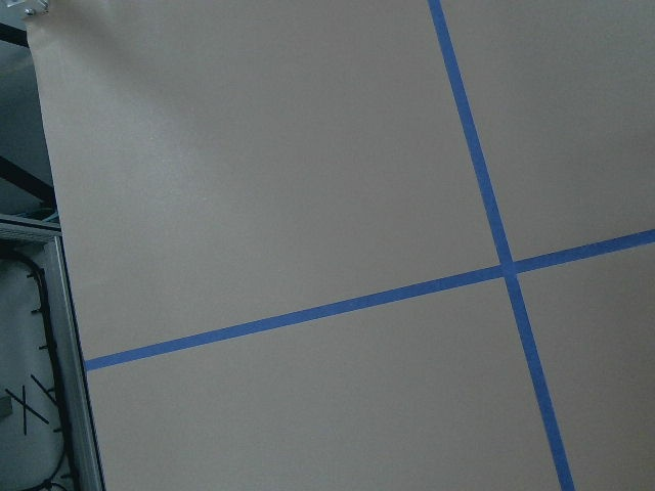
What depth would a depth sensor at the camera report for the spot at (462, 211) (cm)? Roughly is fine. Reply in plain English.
The camera is 40 cm from the spot at (462, 211).
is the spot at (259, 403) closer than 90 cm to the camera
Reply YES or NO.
YES
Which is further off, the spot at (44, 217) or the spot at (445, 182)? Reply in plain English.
The spot at (44, 217), by depth.
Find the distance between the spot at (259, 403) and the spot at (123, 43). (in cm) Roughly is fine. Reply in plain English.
It's about 38 cm.
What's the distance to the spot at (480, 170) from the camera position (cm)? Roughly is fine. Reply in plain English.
Roughly 40 cm.
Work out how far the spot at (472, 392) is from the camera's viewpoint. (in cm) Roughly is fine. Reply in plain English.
About 39 cm.
